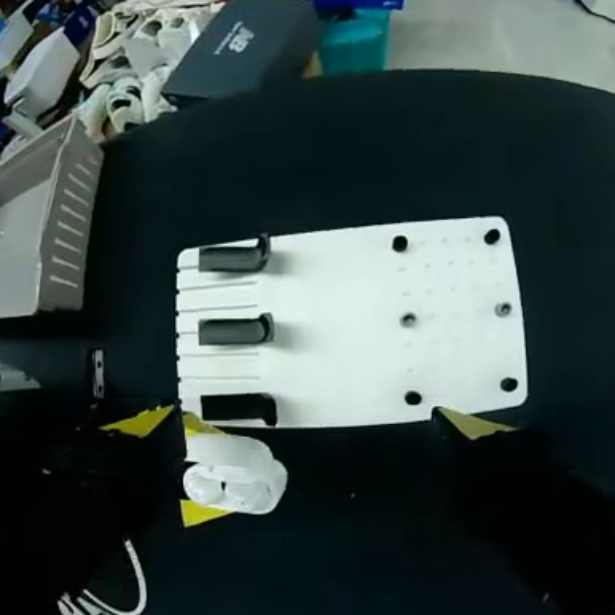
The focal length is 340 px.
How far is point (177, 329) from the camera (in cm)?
29.0
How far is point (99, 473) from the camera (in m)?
0.060
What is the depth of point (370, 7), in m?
0.851
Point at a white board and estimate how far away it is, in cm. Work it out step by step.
Position in the image: (341, 365)
Endpoints: (338, 230), (357, 425)
Size in pixels = sqrt((357 - 338)^2 + (425 - 230)^2) = 196 px
Actual size: about 15.9 cm
Depth = focal length * actual size / size in pixels = 340 * 15.9 / 196 = 27.6 cm
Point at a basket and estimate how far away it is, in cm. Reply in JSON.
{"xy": [23, 231], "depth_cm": 38.8}
